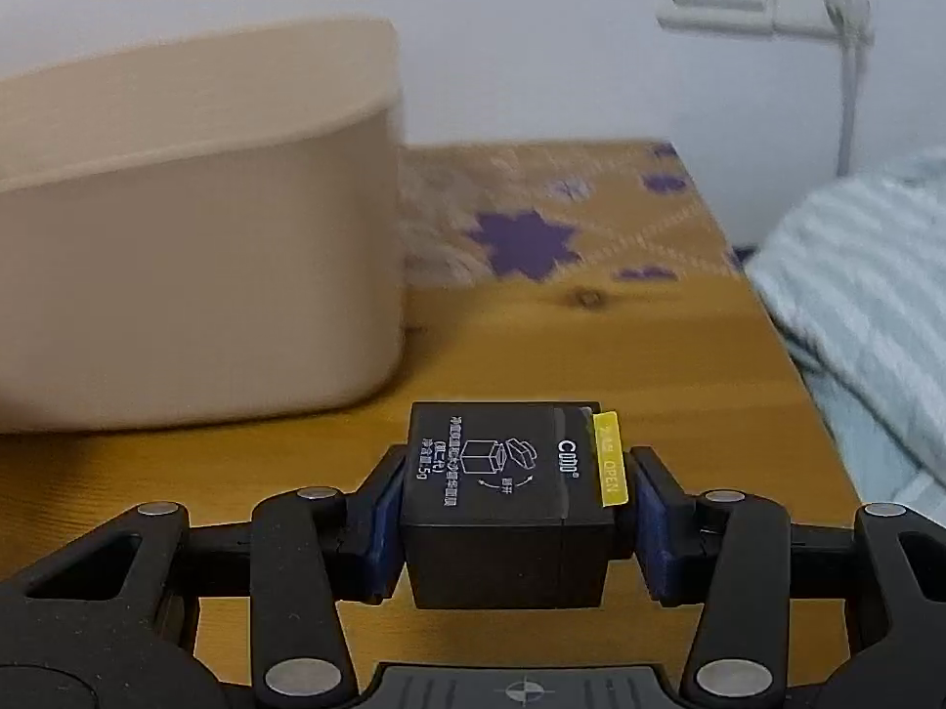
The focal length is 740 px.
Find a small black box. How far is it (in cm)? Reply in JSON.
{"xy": [508, 521], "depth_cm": 11.6}
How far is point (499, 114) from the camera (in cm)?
52.2
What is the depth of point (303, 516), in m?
0.091
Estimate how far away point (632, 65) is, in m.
0.505
